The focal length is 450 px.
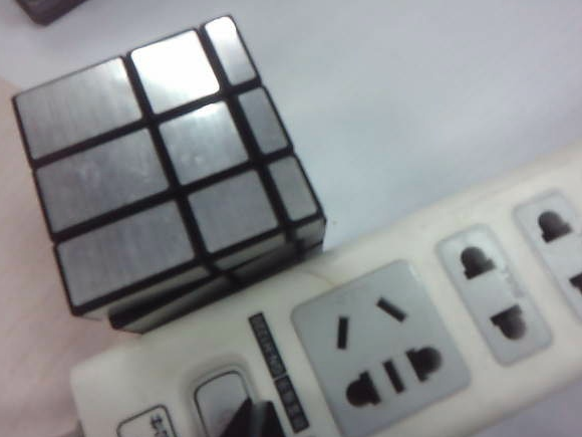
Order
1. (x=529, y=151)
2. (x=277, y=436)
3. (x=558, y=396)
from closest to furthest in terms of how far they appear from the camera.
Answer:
(x=277, y=436)
(x=558, y=396)
(x=529, y=151)

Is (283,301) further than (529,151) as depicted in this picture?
No

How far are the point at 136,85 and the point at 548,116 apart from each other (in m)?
0.142

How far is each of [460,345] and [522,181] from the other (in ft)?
0.157

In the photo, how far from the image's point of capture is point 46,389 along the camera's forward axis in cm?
14.5

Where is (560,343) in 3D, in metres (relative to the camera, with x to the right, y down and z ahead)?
(0.066, 0.030, 0.110)

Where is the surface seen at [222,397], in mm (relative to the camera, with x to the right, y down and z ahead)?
(-16, 43, 109)

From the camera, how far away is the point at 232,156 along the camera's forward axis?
103 mm

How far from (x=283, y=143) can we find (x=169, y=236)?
0.108 feet

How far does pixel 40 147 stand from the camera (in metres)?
0.106

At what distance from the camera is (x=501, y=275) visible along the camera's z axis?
0.377 feet

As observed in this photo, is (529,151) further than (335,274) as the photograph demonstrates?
Yes

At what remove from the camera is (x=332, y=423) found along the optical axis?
10.6cm

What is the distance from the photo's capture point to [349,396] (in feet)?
0.354

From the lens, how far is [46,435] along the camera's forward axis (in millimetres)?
141

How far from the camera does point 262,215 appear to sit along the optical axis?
9.9cm

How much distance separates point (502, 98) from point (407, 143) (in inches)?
1.57

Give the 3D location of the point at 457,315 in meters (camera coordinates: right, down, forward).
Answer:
(0.041, 0.024, 0.112)

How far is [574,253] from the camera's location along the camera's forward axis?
0.380 feet

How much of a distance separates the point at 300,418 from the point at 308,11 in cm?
15.0

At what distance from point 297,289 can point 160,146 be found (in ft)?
0.158

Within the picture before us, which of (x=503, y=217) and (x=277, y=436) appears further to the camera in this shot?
(x=503, y=217)

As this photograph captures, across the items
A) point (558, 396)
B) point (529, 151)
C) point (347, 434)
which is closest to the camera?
point (347, 434)
